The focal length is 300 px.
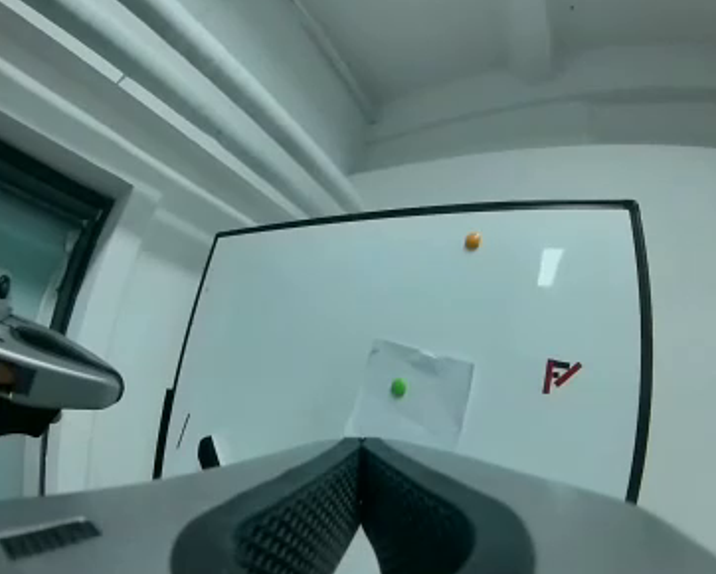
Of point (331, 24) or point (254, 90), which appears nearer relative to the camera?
point (254, 90)

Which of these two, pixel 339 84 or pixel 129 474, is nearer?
pixel 129 474

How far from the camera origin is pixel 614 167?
1.131m

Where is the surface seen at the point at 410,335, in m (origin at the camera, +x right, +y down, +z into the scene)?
(0.102, 0.095, 0.572)

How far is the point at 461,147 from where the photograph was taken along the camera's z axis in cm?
165.6

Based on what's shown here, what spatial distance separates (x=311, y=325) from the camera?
69.2cm

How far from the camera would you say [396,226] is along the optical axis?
67.0 cm

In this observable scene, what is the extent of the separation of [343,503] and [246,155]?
1138mm

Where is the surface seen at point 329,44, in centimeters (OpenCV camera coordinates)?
(-18.6, -156.2, 160.9)

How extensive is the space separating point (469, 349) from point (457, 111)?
1.841m

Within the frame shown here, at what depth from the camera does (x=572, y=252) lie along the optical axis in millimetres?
473

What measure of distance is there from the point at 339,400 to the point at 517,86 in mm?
2147

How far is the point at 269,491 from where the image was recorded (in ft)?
0.209

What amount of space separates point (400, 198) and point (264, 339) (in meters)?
1.238

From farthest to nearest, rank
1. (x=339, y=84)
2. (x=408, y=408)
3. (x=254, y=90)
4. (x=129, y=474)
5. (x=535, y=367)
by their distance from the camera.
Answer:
(x=339, y=84) → (x=129, y=474) → (x=254, y=90) → (x=408, y=408) → (x=535, y=367)

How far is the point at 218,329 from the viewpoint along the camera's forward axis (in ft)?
2.793

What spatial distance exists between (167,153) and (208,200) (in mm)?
260

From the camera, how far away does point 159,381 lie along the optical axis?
995 millimetres

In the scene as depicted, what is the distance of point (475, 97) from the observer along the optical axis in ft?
5.665

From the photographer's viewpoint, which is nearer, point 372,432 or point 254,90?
point 372,432

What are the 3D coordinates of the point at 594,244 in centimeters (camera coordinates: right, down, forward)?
(42.9, -7.7, 45.7)

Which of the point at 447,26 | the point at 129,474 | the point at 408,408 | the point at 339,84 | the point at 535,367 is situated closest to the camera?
the point at 535,367

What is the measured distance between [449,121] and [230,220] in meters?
1.502
